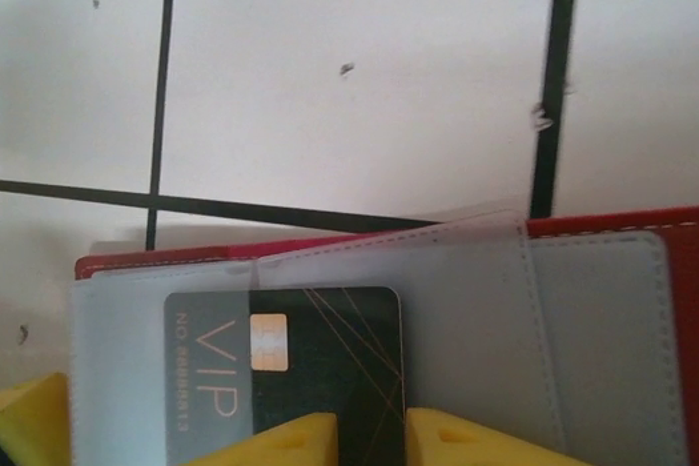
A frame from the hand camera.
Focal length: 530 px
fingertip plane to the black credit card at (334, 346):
0.01 meters
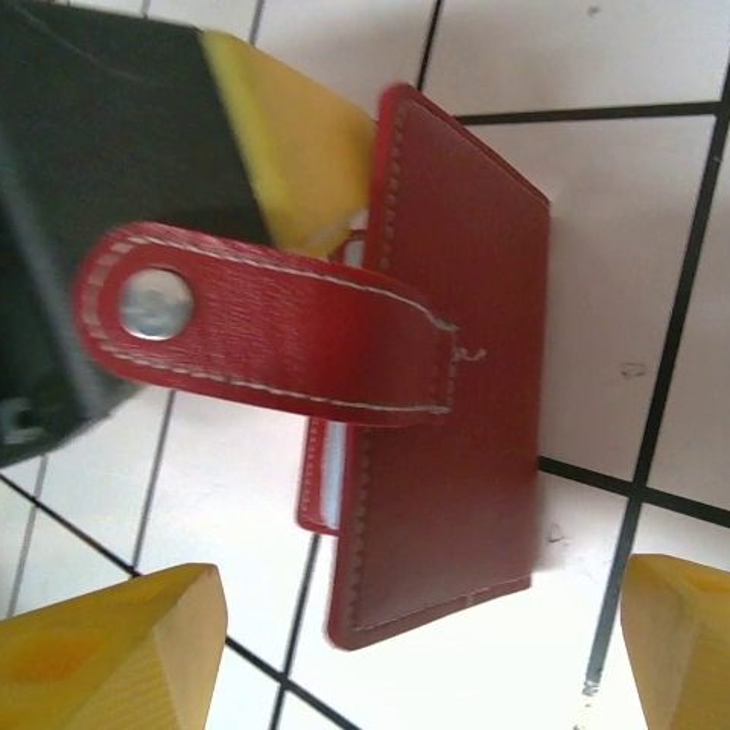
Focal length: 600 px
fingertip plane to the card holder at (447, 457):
0.04 meters
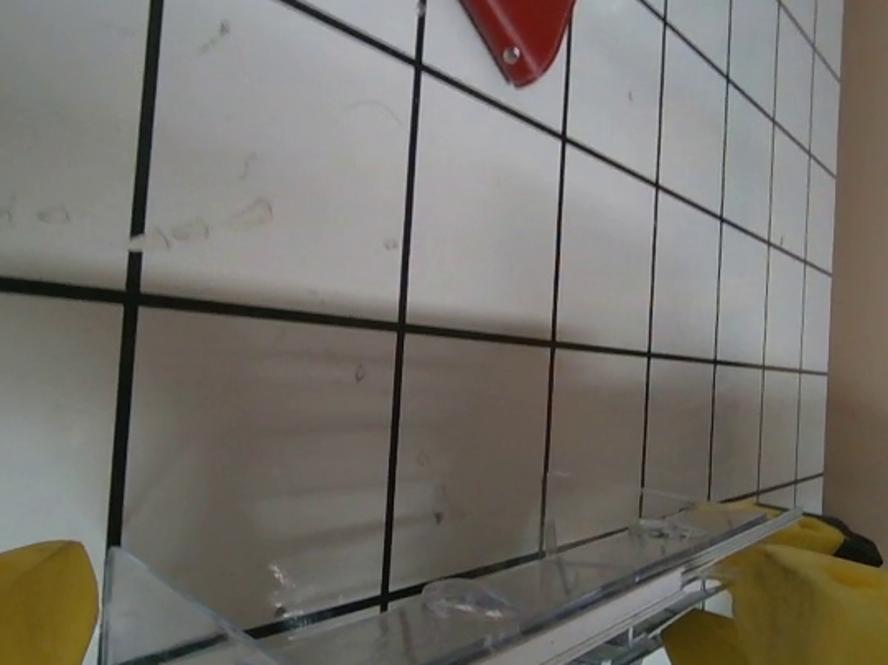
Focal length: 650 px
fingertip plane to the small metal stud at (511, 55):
0.22 meters
